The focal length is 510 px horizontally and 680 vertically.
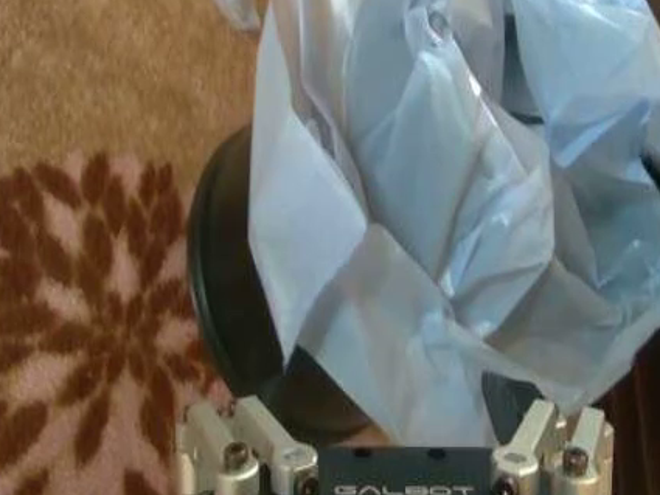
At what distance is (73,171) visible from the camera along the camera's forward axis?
0.364m

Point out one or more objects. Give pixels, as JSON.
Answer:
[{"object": "garbage bag", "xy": [449, 157]}]

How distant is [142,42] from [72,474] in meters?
0.254

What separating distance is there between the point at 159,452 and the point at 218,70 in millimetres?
251

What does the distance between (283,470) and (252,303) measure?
26.6 centimetres

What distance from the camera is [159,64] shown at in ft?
1.406

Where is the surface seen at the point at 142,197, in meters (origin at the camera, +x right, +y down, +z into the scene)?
(-0.140, -0.028, 0.389)

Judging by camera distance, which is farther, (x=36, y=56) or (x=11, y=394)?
(x=36, y=56)

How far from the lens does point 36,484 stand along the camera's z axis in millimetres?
300

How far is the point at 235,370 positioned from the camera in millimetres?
383

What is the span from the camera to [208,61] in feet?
1.511

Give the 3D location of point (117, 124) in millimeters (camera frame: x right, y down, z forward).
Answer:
(-160, -70, 393)

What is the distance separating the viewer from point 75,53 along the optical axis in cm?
38.7

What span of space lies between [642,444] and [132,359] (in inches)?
23.12

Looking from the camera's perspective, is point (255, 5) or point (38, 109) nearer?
point (38, 109)

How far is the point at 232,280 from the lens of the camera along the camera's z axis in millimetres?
392

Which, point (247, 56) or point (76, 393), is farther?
point (247, 56)

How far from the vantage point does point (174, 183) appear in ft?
1.340
